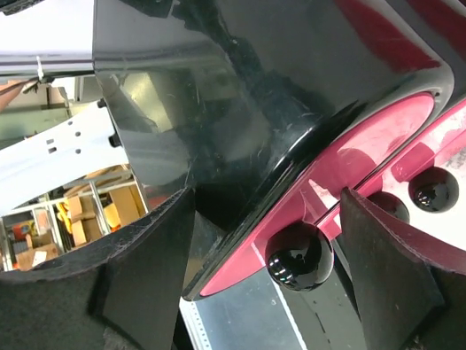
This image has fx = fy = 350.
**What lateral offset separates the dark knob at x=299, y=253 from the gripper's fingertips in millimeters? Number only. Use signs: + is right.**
13

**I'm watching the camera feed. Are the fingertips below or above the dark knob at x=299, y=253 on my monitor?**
above

